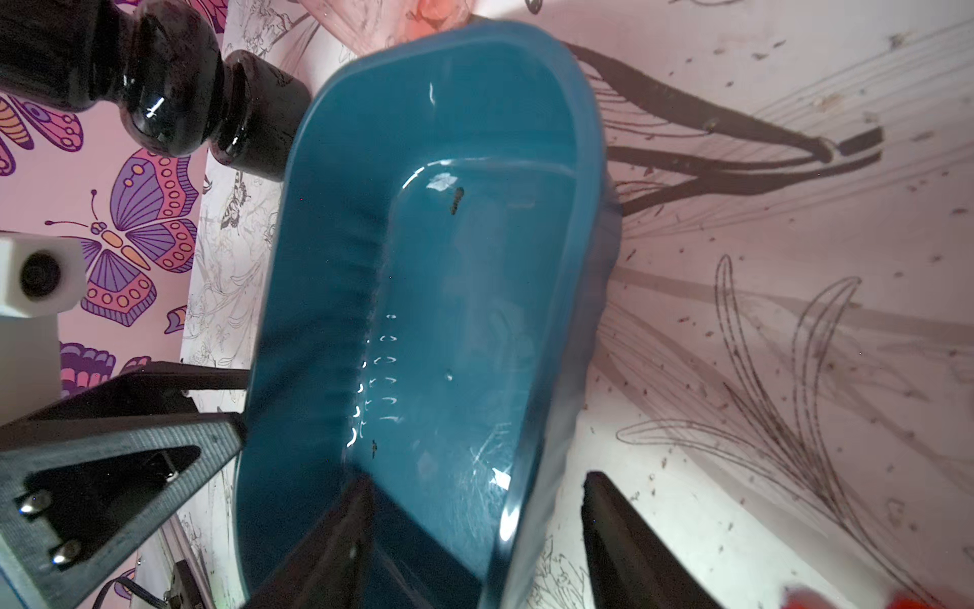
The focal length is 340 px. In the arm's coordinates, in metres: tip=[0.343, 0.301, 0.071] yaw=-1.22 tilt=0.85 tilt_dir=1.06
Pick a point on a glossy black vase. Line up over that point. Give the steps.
Glossy black vase: at (82, 54)
Where the gripper would land: (567, 446)
Gap right in the picture ≈ -0.240 m
Gap up in the picture ≈ 0.200 m
Picture right, in the arm's axes = (cos(yaw), sin(yaw)) = (cos(-1.22), sin(-1.22)) = (0.344, -0.939)
Picture up, in the arm's axes = (-sin(yaw), cos(yaw)) = (0.939, 0.344)
Move = gap right × picture right + gap up × picture up = -0.240 × (0.344, -0.939) + 0.200 × (0.939, 0.344) = (0.105, 0.294) m
Target = tip + move = (0.343, 0.301) + (0.105, 0.294) = (0.448, 0.595) m
Length of the move = √(0.105² + 0.294²) = 0.312 m
Already lined up (within 0.02 m)? 0.312 ≥ 0.02, so no
